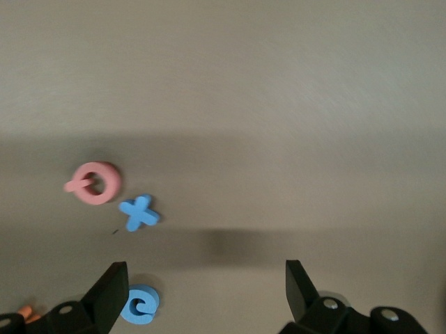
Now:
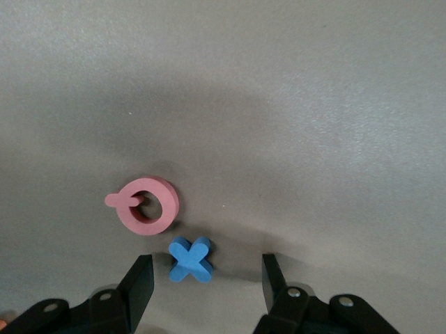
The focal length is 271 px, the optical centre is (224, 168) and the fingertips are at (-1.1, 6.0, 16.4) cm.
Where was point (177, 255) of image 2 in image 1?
[127, 210]
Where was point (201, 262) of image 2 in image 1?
[146, 211]
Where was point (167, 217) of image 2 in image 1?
[113, 186]
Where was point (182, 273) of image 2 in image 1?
[136, 223]
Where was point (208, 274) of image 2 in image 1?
[154, 218]
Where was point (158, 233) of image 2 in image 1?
[108, 199]
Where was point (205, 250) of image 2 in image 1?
[147, 201]
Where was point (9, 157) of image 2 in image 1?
out of view
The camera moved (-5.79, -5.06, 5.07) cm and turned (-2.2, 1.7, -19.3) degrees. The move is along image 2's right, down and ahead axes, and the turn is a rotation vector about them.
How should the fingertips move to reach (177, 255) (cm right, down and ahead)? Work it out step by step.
Match in image 1: (127, 210)
Lens distortion: small
Corrected for the turn = (127, 210) rotated by (2.2, -1.7, 19.3) degrees = (111, 164)
Disparity in y = 164 − 255 = -91 px
Pixels from centre = 164 − 168 = -4 px
Depth = (focal length × move down − pixels from centre × move ahead) ÷ disparity = (271 × (-5.06) − (-4) × 5.07) ÷ (-91) = (-1371.26 − (-20.28)) ÷ (-91) = -1350.98 ÷ (-91) = 14.8 cm
Right of the camera = (x − centre x) × depth ÷ focal length = (177 − 224) × 14.8 ÷ 271 = -2.6 cm
Down from the camera = (y − centre y) × depth ÷ focal length = (255 − 168) × 14.8 ÷ 271 = 4.8 cm
Offset = (right, down, depth) − fingertips = (-2.6, 4.8, 14.8) − (-1.1, 6.0, 16.4) = (-1.5, -1.2, -1.6) cm
Between the fingers? maybe
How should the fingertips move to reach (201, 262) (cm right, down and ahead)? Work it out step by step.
Match in image 1: (146, 211)
Lens distortion: small
Corrected for the turn = (146, 211) rotated by (2.2, -1.7, 19.3) degrees = (129, 171)
Disparity in y = 171 − 262 = -91 px
Pixels from centre = 171 − 168 = 3 px
Depth = (focal length × move down − pixels from centre × move ahead) ÷ disparity = (271 × (-5.06) − 3 × 5.07) ÷ (-91) = (-1371.26 − 15.21) ÷ (-91) = -1386.47 ÷ (-91) = 15.2 cm
Right of the camera = (x − centre x) × depth ÷ focal length = (201 − 224) × 15.2 ÷ 271 = -1.3 cm
Down from the camera = (y − centre y) × depth ÷ focal length = (262 − 168) × 15.2 ÷ 271 = 5.3 cm
Offset = (right, down, depth) − fingertips = (-1.3, 5.3, 15.2) − (-1.1, 6.0, 16.4) = (-0.2, -0.7, -1.2) cm
Between the fingers? yes
